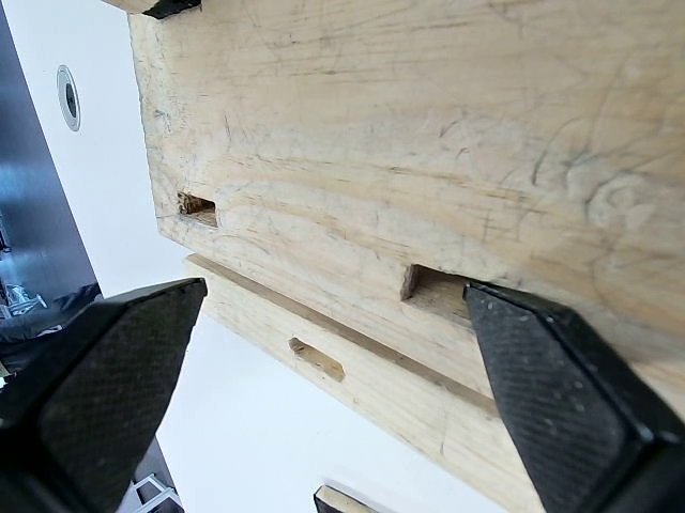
### Quick one: depth of the spot at pixel column 405, row 234?
[a] 9.5 cm
[b] 15.1 cm
[c] 3.7 cm
[d] 5.9 cm
a

### Is the spot at pixel column 243, row 333 nearer than 8 cm to the camera or not?
[a] No
[b] Yes
a

### what is distance of the spot at pixel column 152, row 174 to the camera
[a] 16.6 cm
[b] 7.8 cm
a

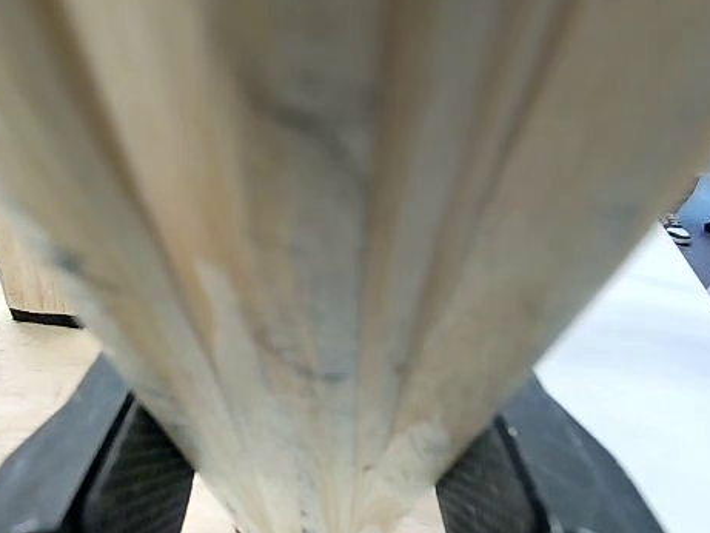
### Quick one: depth of the spot at pixel column 187, row 452?
[a] 1.6 cm
[b] 3.3 cm
[c] 14.5 cm
[d] 6.9 cm
d

### Is the spot at pixel column 42, row 287 nearer than 14 cm to the camera or not?
[a] Yes
[b] No
b

### what is distance of the spot at pixel column 264, row 501 to the camera
[a] 5.6 cm
[b] 11.1 cm
[c] 7.9 cm
[d] 15.8 cm
c

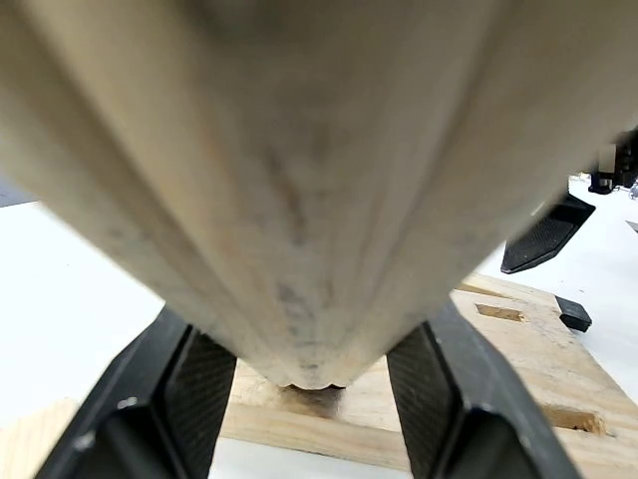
### Quick one: depth of the spot at pixel column 95, row 200?
[a] 3.5 cm
[b] 14.6 cm
[c] 7.2 cm
a

### Is the spot at pixel column 41, row 105 nearer than 4.5 cm to the camera or not?
[a] Yes
[b] No
a

### what is distance of the spot at pixel column 313, row 288 to the camera
[a] 14.3 cm
[b] 7.2 cm
[c] 5.1 cm
[d] 10.1 cm
c

